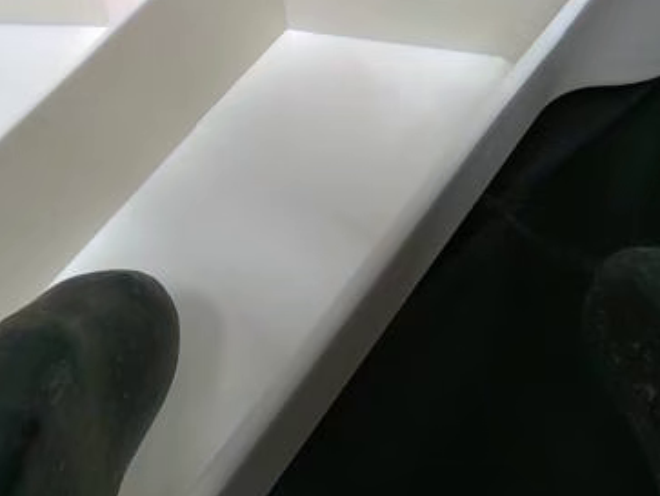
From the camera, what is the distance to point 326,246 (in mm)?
123

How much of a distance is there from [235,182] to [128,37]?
3.1cm

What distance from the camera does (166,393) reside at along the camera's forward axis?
9.6 centimetres

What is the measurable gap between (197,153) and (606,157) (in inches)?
3.02

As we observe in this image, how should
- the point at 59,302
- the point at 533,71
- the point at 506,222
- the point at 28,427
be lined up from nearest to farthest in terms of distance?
1. the point at 28,427
2. the point at 59,302
3. the point at 533,71
4. the point at 506,222

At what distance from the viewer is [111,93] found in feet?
0.39

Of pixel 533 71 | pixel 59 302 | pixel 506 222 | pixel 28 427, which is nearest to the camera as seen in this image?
pixel 28 427

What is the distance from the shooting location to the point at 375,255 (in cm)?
10.1

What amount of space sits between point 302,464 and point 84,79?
6.7 cm

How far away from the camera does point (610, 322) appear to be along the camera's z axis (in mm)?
92

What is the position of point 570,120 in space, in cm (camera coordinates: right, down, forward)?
(4.7, -2.5, 14.6)

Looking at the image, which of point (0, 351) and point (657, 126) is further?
point (657, 126)

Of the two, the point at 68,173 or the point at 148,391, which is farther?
the point at 68,173

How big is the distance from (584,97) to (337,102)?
0.163 feet

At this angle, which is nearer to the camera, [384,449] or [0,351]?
[0,351]

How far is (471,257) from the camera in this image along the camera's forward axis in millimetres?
132

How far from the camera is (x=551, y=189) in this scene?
0.14 metres

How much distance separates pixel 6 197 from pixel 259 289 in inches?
1.60

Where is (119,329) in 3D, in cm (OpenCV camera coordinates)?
(-2.3, 0.9, 8.2)

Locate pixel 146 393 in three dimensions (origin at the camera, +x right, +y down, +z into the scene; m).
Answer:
(-0.021, 0.017, 0.086)

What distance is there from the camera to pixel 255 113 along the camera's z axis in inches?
5.51

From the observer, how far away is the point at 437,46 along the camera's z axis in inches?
5.68

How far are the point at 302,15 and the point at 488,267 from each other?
2.44 inches
